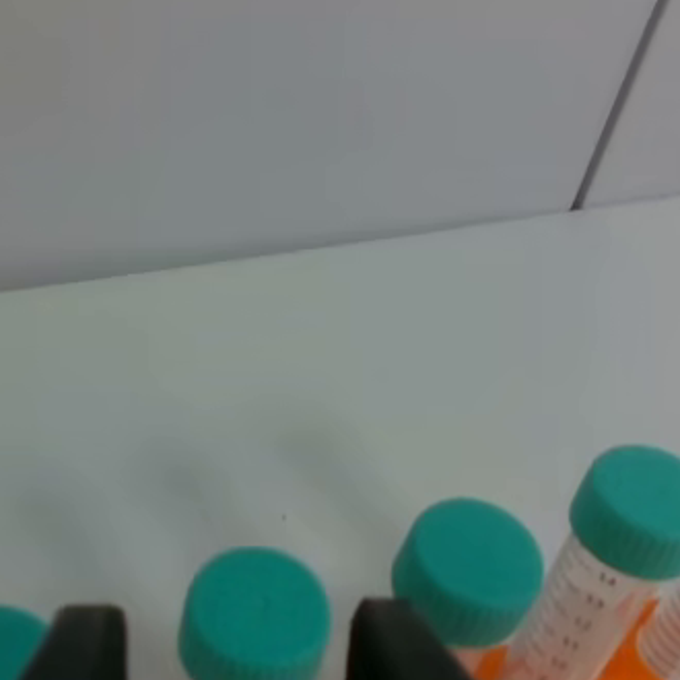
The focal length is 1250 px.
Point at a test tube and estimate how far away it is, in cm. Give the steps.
Position in the image: (466, 571)
Edges: (418, 520), (520, 622)
Apparent size = √((520 - 418)² + (622 - 520)²) = 144 px
Real size ≈ 2.2 cm
Distance from the camera = focal length × real size / apparent size = 1250 × 2.2 / 144 = 19.1 cm
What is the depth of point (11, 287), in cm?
43.6
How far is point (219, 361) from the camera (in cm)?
41.6
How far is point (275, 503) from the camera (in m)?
0.37
